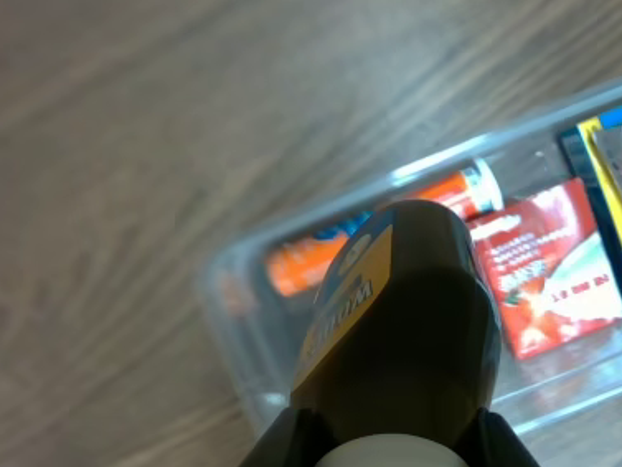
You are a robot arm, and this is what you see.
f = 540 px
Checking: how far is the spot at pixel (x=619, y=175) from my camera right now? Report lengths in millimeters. Approximately 268 millimeters.
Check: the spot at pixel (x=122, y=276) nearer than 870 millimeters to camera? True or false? True
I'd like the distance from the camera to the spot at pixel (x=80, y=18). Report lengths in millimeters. I'd estimate 349 millimeters.
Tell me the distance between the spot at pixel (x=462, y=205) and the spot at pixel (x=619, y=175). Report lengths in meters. ~0.085 meters
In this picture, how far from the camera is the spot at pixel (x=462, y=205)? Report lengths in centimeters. Roughly 29.4 centimeters from the viewpoint.
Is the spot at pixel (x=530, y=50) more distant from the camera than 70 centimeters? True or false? False
